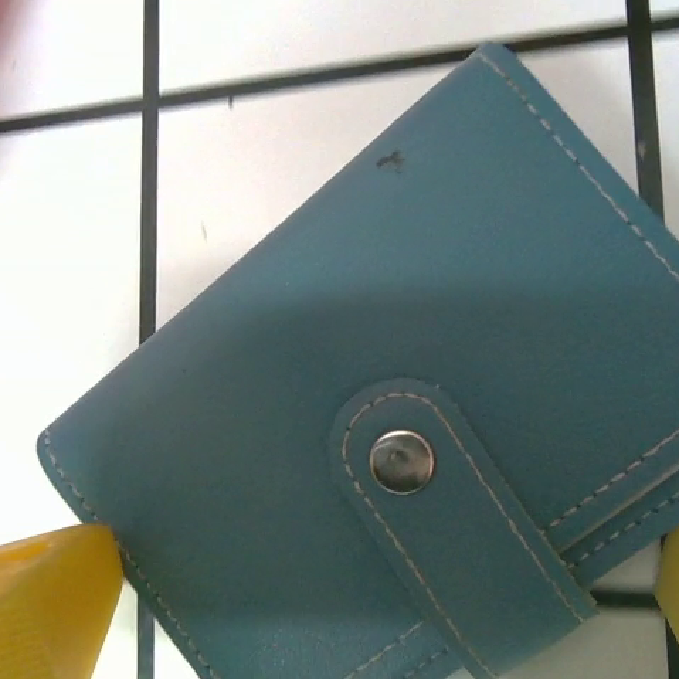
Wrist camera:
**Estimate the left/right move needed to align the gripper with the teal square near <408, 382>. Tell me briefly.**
Roughly 0.2 cm right.

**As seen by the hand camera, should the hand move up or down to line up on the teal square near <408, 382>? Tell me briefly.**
Up.

